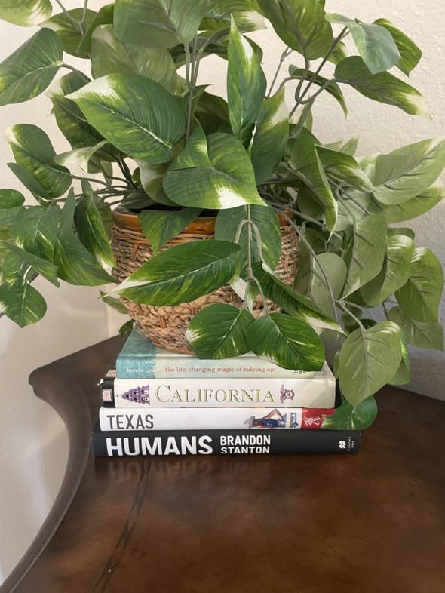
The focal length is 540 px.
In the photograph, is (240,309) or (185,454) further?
(185,454)

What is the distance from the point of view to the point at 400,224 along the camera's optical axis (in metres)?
0.80

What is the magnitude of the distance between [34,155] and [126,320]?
2.25 feet

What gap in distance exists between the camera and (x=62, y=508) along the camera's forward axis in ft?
1.71

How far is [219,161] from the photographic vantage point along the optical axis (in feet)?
1.39

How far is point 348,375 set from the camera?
0.50m

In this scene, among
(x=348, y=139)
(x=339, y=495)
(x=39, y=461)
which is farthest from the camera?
(x=39, y=461)

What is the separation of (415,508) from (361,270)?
0.23 metres

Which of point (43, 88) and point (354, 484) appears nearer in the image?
point (43, 88)

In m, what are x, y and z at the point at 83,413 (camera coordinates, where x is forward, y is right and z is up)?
(0.70, -0.18, -0.15)

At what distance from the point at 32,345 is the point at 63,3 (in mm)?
631

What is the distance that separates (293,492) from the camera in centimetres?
53

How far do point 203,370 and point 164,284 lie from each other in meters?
0.20

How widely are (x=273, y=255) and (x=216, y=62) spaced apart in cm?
61

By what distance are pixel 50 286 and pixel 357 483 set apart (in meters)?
0.70

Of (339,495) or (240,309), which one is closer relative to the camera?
(240,309)

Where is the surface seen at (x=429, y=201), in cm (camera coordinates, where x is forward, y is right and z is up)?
(58, 23, 10)

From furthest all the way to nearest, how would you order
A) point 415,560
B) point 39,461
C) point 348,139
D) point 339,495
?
point 39,461 > point 348,139 > point 339,495 > point 415,560

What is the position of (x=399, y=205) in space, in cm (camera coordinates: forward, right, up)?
(59, 19, 10)

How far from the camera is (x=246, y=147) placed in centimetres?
46

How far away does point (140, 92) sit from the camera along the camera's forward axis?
0.42m

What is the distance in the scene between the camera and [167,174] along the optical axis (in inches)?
17.3

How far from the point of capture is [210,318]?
438 millimetres
